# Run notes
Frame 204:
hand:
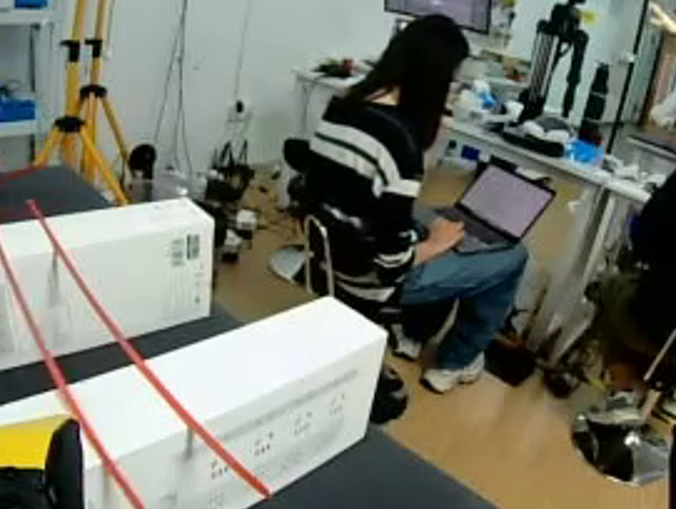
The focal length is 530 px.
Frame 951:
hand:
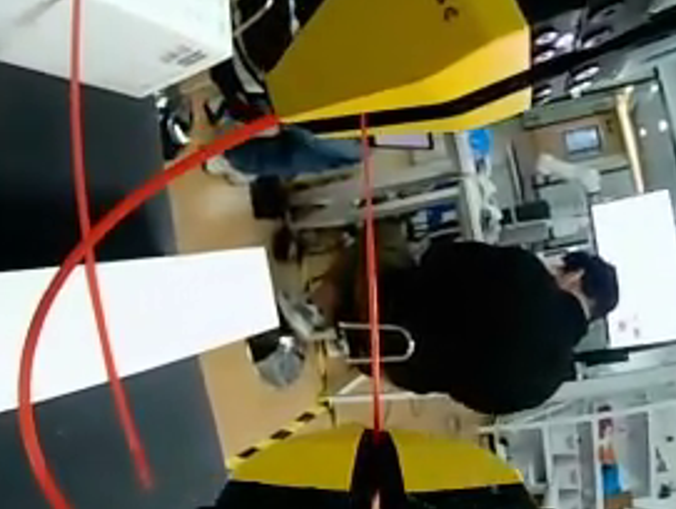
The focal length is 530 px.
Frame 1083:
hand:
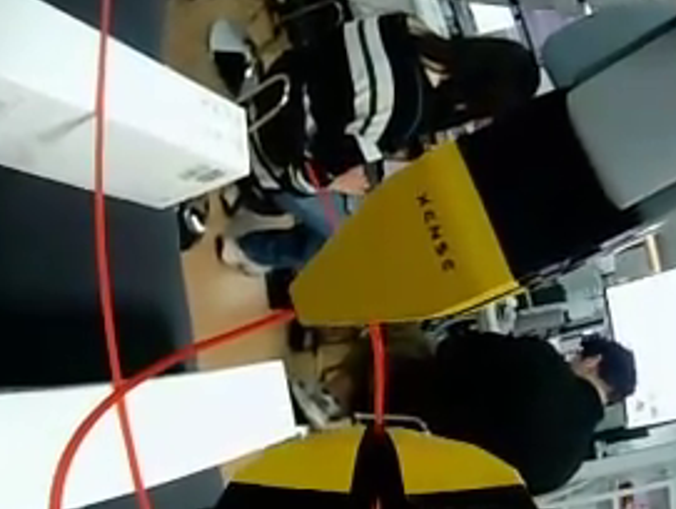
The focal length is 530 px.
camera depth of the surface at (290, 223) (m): 1.78
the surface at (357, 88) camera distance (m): 1.04
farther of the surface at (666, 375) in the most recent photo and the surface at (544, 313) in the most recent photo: surface at (544, 313) in the most recent photo
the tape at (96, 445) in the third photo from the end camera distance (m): 0.23
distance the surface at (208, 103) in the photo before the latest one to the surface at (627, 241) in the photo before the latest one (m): 1.68
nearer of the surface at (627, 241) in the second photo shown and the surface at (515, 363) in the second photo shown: surface at (515, 363) in the second photo shown
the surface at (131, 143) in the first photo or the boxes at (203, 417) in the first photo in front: boxes at (203, 417) in the first photo
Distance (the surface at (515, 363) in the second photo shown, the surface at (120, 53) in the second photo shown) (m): 1.20
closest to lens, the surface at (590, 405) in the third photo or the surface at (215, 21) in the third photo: surface at (590, 405) in the third photo
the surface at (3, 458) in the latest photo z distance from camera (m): 0.19
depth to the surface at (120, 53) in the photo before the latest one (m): 0.34
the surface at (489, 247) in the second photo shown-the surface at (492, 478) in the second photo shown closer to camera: surface at (492, 478) in the second photo shown
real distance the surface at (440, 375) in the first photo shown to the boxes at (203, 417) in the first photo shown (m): 1.49
